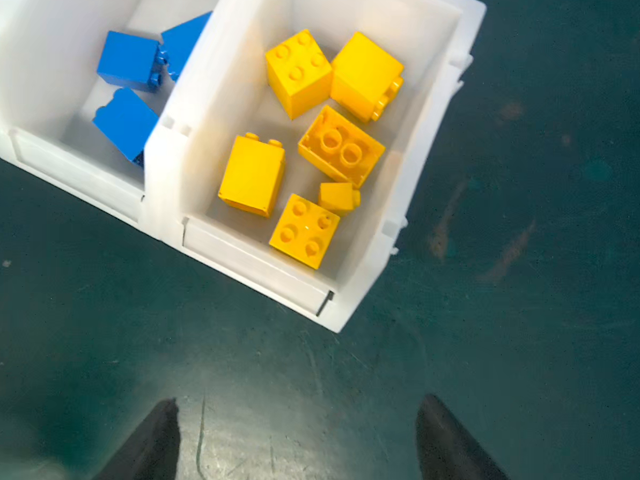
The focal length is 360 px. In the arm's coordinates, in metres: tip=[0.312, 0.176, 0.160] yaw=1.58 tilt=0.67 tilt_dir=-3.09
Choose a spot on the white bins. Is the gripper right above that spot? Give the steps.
White bins: pixel (257, 272)
Where the gripper would land: (294, 356)
Offset right in the image ≈ -0.021 m
Offset up in the image ≈ 0.049 m
Image right, in the arm's axes = (cos(yaw), sin(yaw)) = (cos(1.58), sin(1.58)) = (-0.009, 1.000)
Image up, in the arm's axes = (-sin(yaw), cos(yaw)) = (-1.000, -0.009)
Move = offset right × image right + offset up × image up = -0.021 × (-0.009, 1.000) + 0.049 × (-1.000, -0.009) = (-0.049, -0.021) m
Goal = tip + move = (0.312, 0.176) + (-0.049, -0.021) = (0.263, 0.155) m
Distance to move = √((-0.049)² + (-0.021)²) = 0.053 m
Lined up (within 0.02 m)? 0.053 ≥ 0.02, so no
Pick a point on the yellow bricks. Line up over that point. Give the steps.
Yellow bricks: pixel (297, 72)
Where the gripper would land: (294, 356)
Offset right in the image ≈ 0.004 m
Offset up in the image ≈ 0.167 m
Image right, in the arm's axes = (cos(yaw), sin(yaw)) = (cos(1.58), sin(1.58)) = (-0.009, 1.000)
Image up, in the arm's axes = (-sin(yaw), cos(yaw)) = (-1.000, -0.009)
Move = offset right × image right + offset up × image up = 0.004 × (-0.009, 1.000) + 0.167 × (-1.000, -0.009) = (-0.167, 0.002) m
Goal = tip + move = (0.312, 0.176) + (-0.167, 0.002) = (0.145, 0.178) m
Distance to move = √((-0.167)² + 0.002²) = 0.167 m
Lined up already (within 0.02 m)? 0.167 ≥ 0.02, so no
